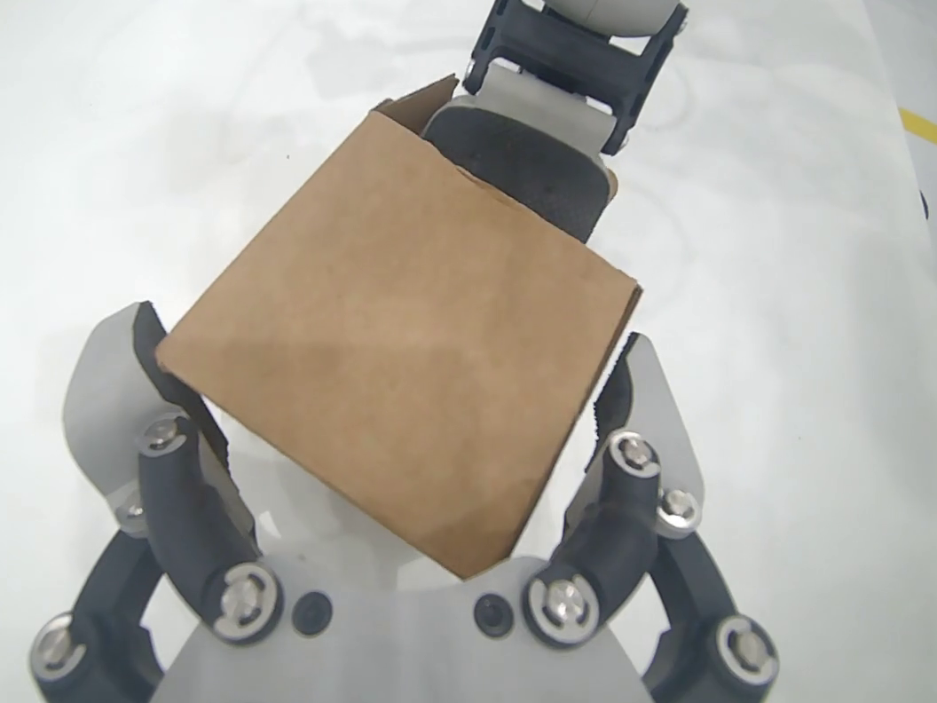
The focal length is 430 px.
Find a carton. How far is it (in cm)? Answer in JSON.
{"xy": [398, 370], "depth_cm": 8.8}
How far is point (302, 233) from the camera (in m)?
0.10
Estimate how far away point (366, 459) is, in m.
0.08
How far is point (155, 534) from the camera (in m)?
0.07
